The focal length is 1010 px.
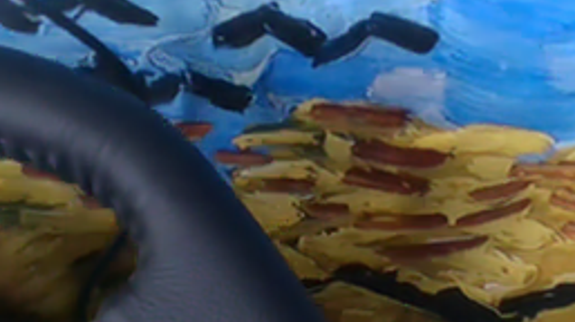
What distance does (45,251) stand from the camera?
1.191ft

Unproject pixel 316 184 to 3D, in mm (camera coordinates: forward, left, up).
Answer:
(347, -10, -8)

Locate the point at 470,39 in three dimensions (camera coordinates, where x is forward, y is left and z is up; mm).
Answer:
(319, -58, 38)

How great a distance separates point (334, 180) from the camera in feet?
1.133

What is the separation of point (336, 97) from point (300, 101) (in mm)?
12

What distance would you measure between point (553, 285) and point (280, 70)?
0.403 ft

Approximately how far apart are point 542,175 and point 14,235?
0.601 feet

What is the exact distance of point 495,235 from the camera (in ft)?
1.135

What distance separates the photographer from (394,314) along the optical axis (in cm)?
36.6

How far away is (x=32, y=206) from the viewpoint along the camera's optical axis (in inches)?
14.10

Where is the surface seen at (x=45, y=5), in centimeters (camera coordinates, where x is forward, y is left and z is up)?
(33.1, 7.6, 4.9)

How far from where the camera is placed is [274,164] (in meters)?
0.346

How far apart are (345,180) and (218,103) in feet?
0.163

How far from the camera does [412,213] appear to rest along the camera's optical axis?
1.137 feet

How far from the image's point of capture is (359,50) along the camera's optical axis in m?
0.326

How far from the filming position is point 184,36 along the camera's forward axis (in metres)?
0.331

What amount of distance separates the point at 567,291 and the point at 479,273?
1.27 inches
